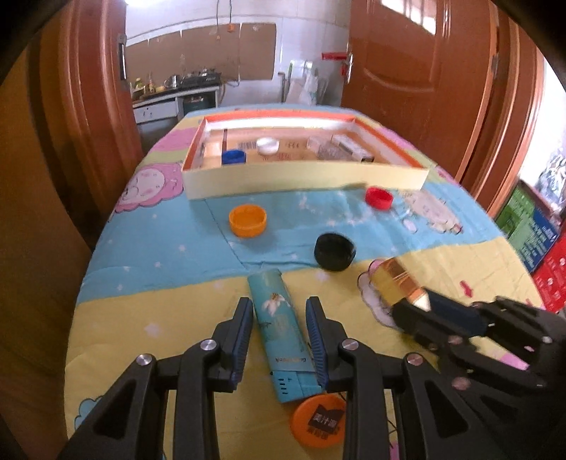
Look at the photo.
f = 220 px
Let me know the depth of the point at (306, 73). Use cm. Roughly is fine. 168cm
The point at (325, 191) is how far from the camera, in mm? 220mm
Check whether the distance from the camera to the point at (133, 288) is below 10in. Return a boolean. true
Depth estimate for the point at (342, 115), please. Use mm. 365mm
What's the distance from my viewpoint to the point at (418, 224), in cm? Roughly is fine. 20cm
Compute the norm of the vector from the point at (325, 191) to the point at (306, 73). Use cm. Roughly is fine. 227cm
